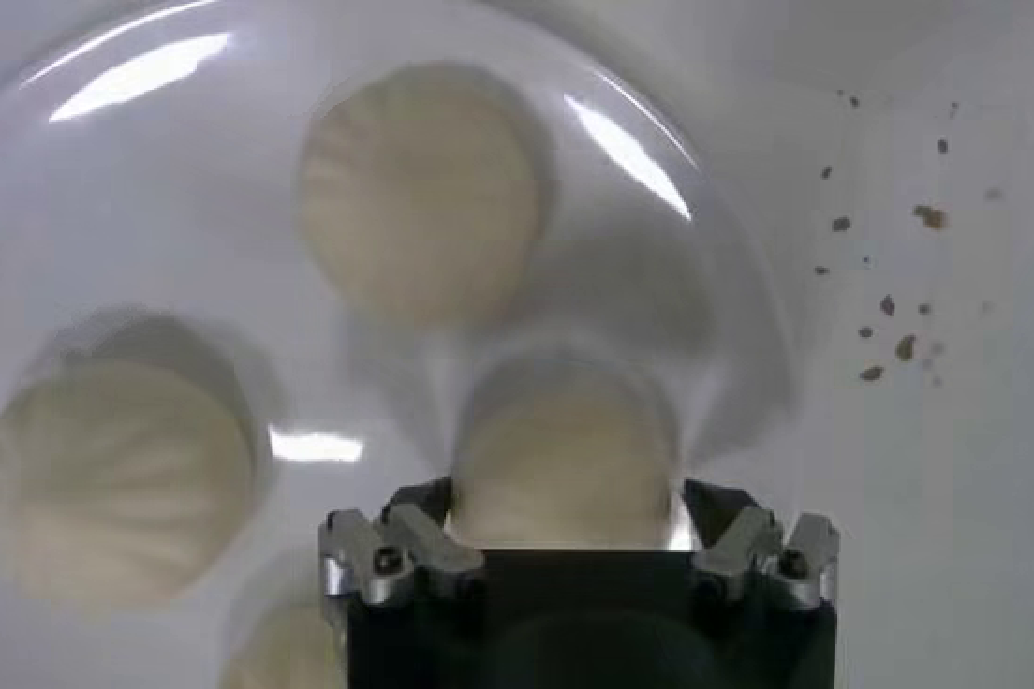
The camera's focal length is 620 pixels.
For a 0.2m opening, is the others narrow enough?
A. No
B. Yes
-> B. Yes
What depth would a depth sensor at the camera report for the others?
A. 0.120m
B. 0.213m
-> B. 0.213m
